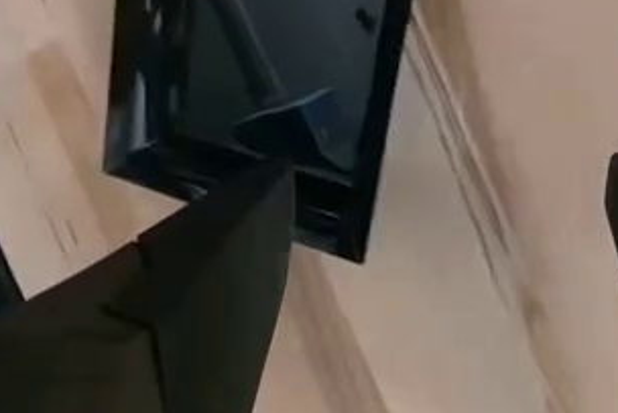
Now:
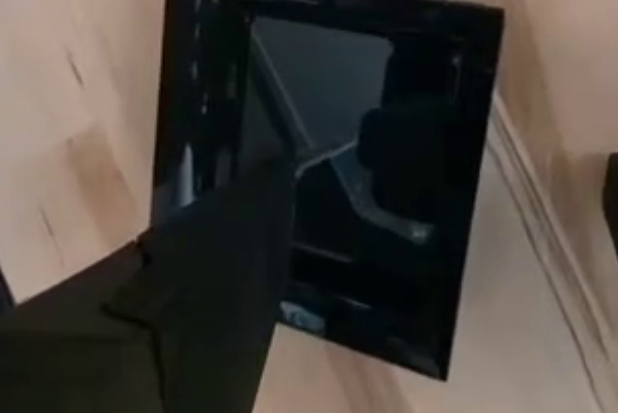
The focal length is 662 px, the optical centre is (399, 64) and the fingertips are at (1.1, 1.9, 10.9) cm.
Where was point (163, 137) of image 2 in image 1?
[118, 57]
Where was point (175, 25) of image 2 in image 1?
out of view
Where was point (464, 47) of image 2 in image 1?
out of view
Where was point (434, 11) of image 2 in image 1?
out of view
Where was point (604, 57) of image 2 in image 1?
out of view
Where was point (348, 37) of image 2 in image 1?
out of view
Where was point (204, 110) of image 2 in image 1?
[156, 31]
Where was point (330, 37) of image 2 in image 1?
out of view
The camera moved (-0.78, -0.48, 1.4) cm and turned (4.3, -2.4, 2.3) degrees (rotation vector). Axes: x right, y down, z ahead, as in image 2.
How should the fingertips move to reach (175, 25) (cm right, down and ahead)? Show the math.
In image 1: out of view, so can't triangulate
Depth by eye: about 12.3 cm
Right of the camera = (x - centre x) * depth / focal length = (175 - 399) * 12.3 / 662 = -4.2 cm
Down from the camera = (y - centre y) * depth / focal length = (25 - 64) * 12.3 / 662 = -0.7 cm
From the fingertips = (right, down, depth) - fingertips = (-4.2, -0.7, 12.3) - (1.1, 1.9, 10.9) = (-5.3, -2.6, 1.4) cm
Would the fingertips close on that exact spot? no
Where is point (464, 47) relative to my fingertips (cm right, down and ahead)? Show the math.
In image 1: out of view, so can't triangulate
Depth by eye: about 10.6 cm
Right of the camera = (x - centre x) * depth / focal length = (464 - 399) * 10.6 / 662 = 1.0 cm
Down from the camera = (y - centre y) * depth / focal length = (47 - 64) * 10.6 / 662 = -0.3 cm
From the fingertips = (right, down, depth) - fingertips = (1.0, -0.3, 10.6) - (1.1, 1.9, 10.9) = (-0.1, -2.2, -0.3) cm
Would the fingertips close on that exact spot? no
